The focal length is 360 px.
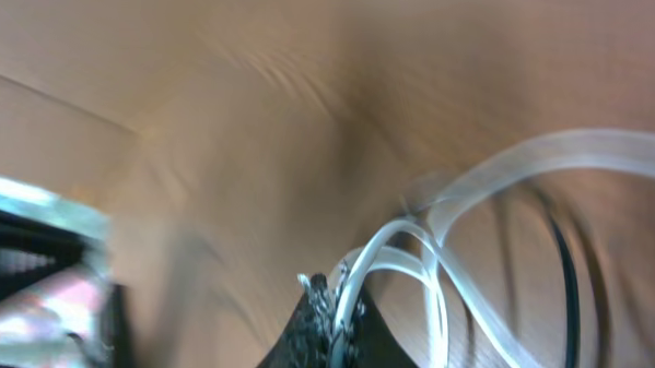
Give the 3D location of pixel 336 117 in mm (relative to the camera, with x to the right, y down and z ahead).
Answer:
(8, -60, 317)

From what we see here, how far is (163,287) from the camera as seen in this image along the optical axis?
0.447 metres

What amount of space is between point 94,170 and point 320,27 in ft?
2.212

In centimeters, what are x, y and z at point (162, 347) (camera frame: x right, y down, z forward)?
(-18.5, 18.4, 39.6)

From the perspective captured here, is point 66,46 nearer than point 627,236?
No

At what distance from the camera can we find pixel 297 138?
348 millimetres

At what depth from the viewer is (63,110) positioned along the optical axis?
2.341ft

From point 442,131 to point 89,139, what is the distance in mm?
794

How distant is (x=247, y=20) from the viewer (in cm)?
57.1

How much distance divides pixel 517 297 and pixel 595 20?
0.152 metres

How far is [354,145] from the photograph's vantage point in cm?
28.8

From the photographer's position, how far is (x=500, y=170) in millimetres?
196

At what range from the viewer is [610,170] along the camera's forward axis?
16.0cm

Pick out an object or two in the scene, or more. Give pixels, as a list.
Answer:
- white cable (454, 270)

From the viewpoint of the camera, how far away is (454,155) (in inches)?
8.65

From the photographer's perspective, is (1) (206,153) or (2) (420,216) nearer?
(2) (420,216)

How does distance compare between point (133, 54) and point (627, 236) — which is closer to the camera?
point (627, 236)

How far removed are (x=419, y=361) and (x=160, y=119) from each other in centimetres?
71.2
